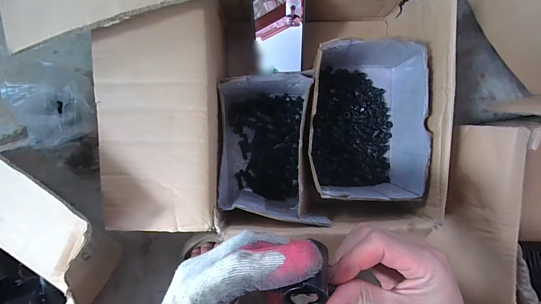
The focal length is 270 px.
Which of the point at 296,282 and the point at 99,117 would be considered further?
the point at 99,117

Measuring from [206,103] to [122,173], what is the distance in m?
0.13

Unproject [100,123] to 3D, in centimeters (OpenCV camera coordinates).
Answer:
(-20.5, -3.4, 32.5)

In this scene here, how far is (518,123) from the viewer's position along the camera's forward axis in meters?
0.40

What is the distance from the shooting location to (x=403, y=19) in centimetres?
41.3

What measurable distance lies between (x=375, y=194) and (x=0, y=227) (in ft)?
1.51

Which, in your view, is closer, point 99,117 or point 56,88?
point 99,117

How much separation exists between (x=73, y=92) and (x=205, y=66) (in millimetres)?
190

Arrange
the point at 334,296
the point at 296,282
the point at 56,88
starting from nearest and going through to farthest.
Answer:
the point at 296,282
the point at 334,296
the point at 56,88

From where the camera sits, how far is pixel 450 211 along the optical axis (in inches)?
15.75

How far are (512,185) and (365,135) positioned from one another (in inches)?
7.64

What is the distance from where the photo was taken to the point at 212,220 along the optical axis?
1.064ft

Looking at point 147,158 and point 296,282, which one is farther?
point 147,158

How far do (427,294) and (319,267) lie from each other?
3.50 inches

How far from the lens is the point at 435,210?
346 mm

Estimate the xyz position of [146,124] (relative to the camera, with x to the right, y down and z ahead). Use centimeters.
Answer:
(-14.7, -3.2, 32.0)

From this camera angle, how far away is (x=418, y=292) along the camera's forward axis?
18.9 cm

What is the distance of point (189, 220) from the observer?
32.0cm

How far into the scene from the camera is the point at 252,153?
446 mm

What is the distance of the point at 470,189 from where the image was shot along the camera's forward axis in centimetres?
37.7

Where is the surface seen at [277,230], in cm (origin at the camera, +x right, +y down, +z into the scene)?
(0.8, 9.9, 33.6)

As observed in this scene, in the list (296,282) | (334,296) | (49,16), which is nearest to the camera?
(296,282)

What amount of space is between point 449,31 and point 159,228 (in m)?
0.43
